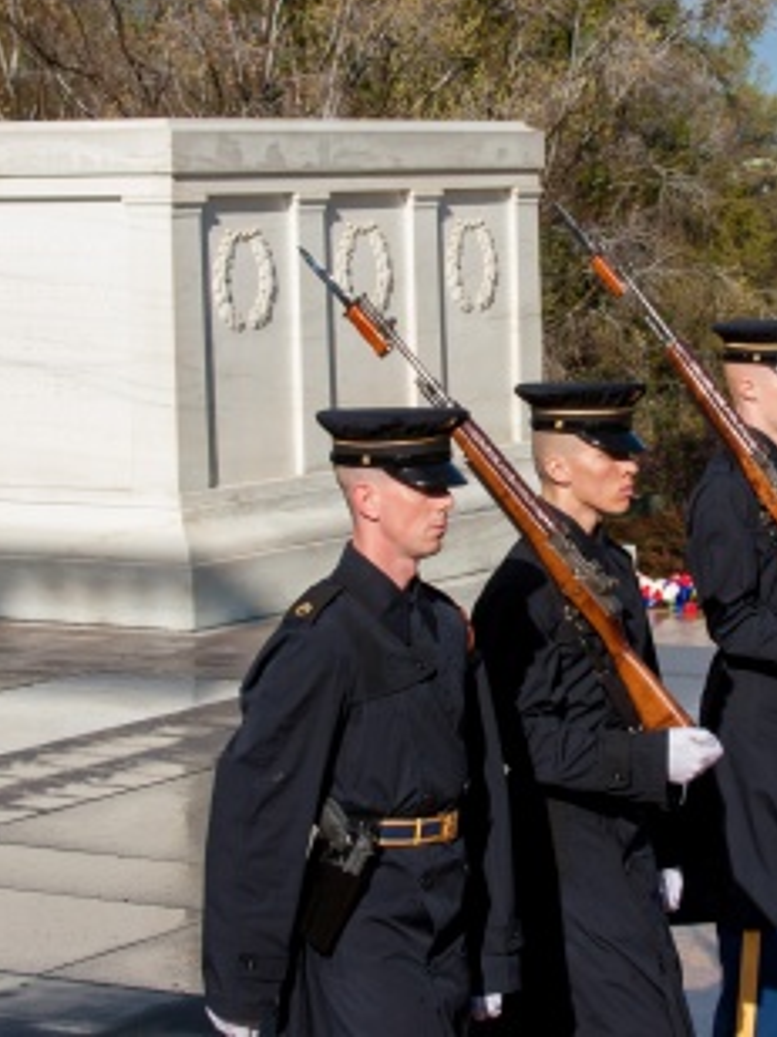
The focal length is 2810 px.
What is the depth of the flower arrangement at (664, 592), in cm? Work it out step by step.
Edge pixels: (641, 592), (695, 592)
True size ≈ 25.7 cm
Apparent size = 695 - 641 = 54 px
Depth = focal length * true size / apparent size = 2810 * 25.7 / 54 = 1337.4 cm
